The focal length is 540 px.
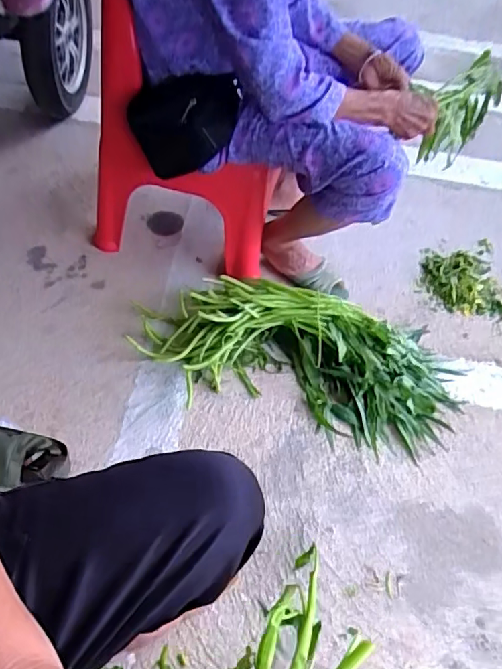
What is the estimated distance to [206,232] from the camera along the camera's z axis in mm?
1413

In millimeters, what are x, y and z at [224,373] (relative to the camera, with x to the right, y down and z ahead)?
(-58, 83, 1113)

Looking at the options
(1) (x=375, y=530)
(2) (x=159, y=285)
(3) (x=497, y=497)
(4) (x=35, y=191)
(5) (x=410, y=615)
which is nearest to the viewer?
(5) (x=410, y=615)

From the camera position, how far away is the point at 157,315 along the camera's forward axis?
1174mm

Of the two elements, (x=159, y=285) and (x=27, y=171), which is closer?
(x=159, y=285)

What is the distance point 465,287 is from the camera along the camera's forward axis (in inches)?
55.47

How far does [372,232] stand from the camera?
4.755 feet

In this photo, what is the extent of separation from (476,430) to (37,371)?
36.01 inches

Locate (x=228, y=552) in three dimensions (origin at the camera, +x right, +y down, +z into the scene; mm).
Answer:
(-21, 202, 474)

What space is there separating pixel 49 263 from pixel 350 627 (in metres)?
0.996

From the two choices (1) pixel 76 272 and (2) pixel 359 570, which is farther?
(1) pixel 76 272

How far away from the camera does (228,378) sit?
3.650ft

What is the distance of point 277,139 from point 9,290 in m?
0.660

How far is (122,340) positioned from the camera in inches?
44.67

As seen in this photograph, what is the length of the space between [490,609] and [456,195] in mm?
1151

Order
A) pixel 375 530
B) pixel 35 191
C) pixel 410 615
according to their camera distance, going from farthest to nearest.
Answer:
pixel 35 191 > pixel 375 530 > pixel 410 615

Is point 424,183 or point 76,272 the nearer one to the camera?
point 76,272

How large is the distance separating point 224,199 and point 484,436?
0.721m

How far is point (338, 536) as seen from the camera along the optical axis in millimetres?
933

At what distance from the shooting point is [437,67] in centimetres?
252.3

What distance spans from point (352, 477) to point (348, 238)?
655 mm

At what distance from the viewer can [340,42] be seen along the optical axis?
1167mm

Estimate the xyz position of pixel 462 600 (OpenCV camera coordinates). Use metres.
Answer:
(0.355, 0.451, 0.906)
